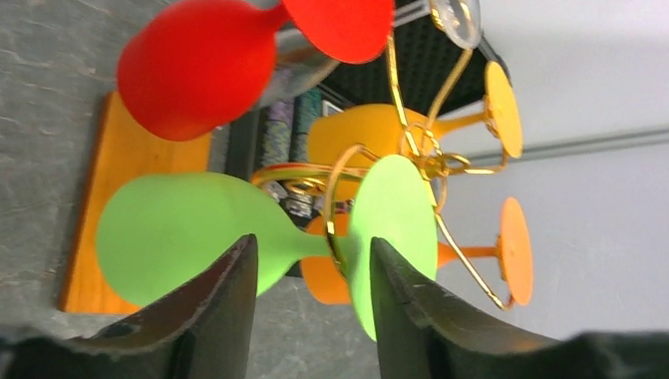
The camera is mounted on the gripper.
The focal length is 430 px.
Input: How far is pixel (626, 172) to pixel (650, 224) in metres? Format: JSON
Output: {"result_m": 0.110}
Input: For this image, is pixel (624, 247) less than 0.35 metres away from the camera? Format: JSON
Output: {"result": false}
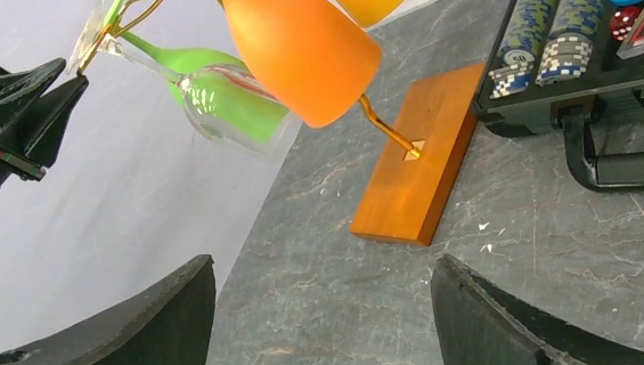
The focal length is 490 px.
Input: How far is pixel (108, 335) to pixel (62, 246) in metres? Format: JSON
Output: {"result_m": 0.803}
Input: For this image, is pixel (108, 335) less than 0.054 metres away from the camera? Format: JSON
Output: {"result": false}
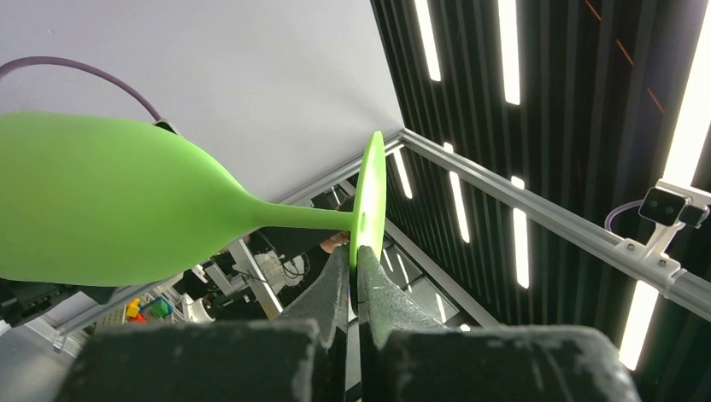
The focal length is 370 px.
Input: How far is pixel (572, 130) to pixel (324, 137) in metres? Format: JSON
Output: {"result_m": 1.602}
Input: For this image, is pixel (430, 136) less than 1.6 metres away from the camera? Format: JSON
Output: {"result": false}
